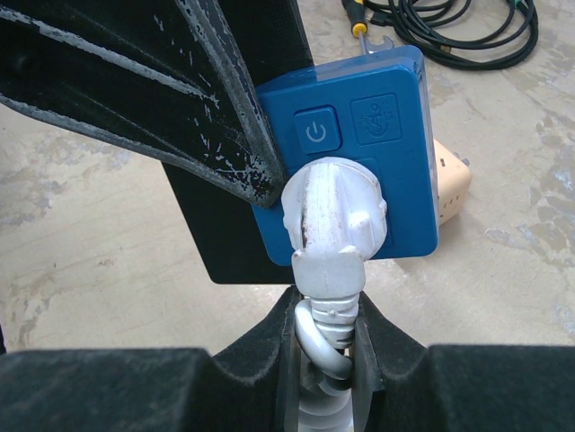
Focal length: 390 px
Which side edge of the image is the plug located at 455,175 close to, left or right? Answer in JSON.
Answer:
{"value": "right"}
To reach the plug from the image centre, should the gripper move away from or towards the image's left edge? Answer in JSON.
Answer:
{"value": "away from"}
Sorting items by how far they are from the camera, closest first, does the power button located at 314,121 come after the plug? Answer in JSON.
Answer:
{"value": "no"}
